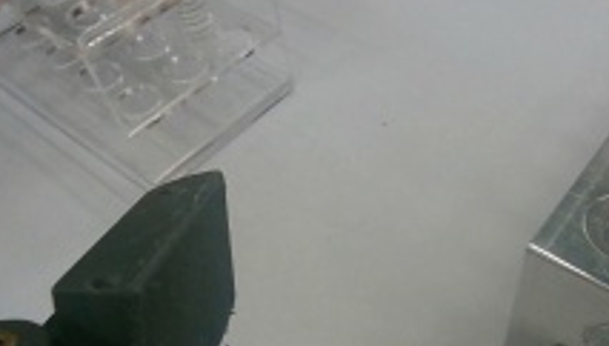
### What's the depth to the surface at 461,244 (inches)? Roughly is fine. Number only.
9

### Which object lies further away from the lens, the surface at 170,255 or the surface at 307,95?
surface at 307,95

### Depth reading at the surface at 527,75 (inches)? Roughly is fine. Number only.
11

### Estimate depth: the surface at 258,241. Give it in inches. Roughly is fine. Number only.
9

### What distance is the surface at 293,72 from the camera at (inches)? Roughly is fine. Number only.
12

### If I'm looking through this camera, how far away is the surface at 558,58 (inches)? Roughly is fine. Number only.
11

